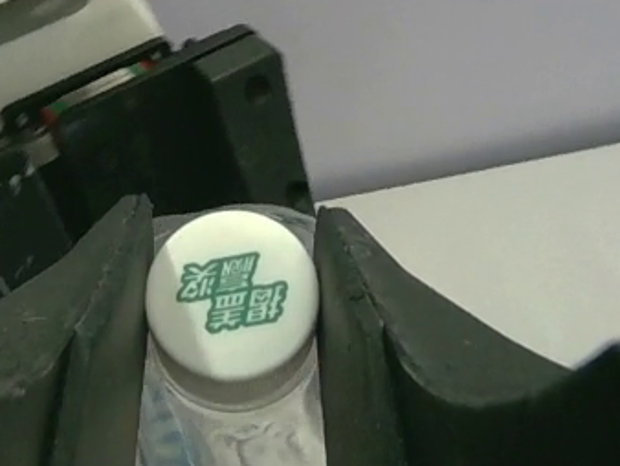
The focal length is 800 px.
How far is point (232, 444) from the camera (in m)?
0.140
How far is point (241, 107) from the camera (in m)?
0.208
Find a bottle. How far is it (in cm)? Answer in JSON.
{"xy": [230, 441], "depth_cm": 13.9}
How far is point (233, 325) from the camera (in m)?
0.123
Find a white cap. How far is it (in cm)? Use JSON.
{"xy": [230, 277], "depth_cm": 12.5}
